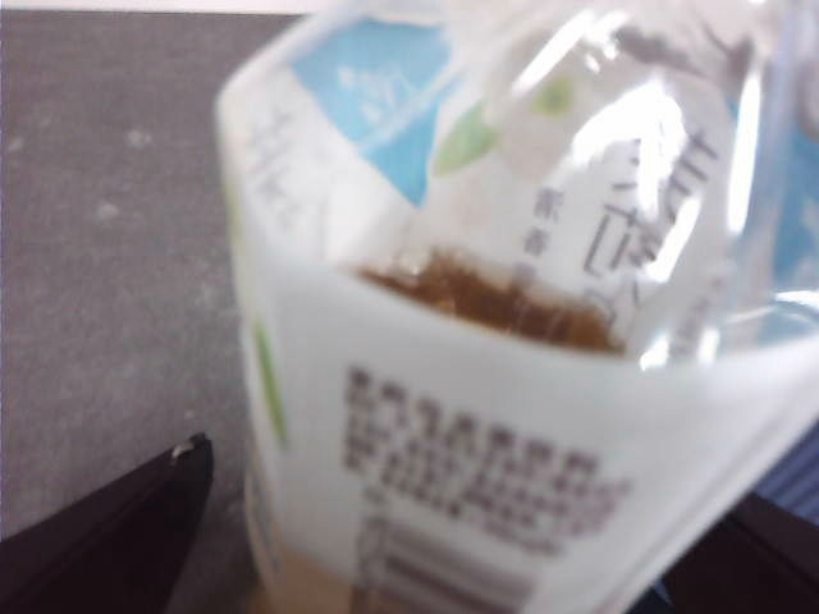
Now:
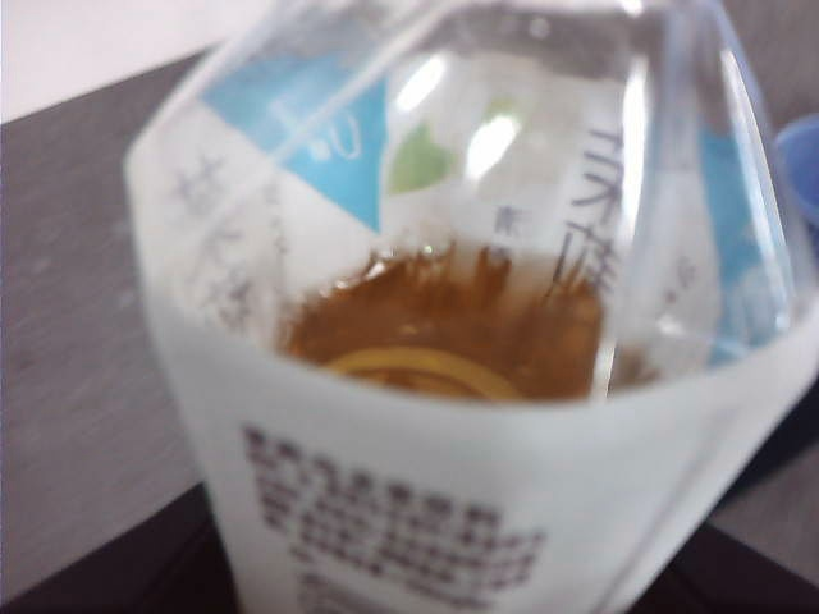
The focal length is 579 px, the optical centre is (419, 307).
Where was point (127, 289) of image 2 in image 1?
[110, 202]
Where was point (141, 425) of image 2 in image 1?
[58, 365]
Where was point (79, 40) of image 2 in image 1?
out of view
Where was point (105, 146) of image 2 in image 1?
[150, 62]
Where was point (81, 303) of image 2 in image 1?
[45, 197]
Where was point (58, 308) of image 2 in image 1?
[12, 195]
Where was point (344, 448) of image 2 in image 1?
moved
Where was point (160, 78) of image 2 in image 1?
[238, 26]
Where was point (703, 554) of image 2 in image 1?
on the gripper
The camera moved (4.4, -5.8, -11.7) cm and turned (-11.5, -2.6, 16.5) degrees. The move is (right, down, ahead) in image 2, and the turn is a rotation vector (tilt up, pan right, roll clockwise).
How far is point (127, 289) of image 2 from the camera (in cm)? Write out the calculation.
Same point in image 1: (110, 202)
Lens distortion: small
With the camera's turn undone = (110, 202) rotated by (11.5, 2.6, -16.5) degrees = (97, 174)
Disparity in y = 174 − 289 = -115 px
Pixels from centre = 174 − 307 = -133 px
Depth = (focal length × move down − pixels from centre × move ahead) / disparity = (579 × (-5.8) − (-133) × (-11.7)) / (-115) = (-3358.2 − 1556.1) / (-115) = -4914.3 / (-115) = 42.7 cm
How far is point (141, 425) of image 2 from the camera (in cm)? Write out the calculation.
Same point in image 1: (58, 365)
Lens distortion: small
With the camera's turn undone = (58, 365) rotated by (11.5, 2.6, -16.5) degrees = (112, 343)
Disparity in y = 343 − 425 = -82 px
Pixels from centre = 343 − 307 = 36 px
Depth = (focal length × move down − pixels from centre × move ahead) / disparity = (579 × (-5.8) − 36 × (-11.7)) / (-82) = (-3358.2 − (-421.2)) / (-82) = -2937 / (-82) = 35.8 cm
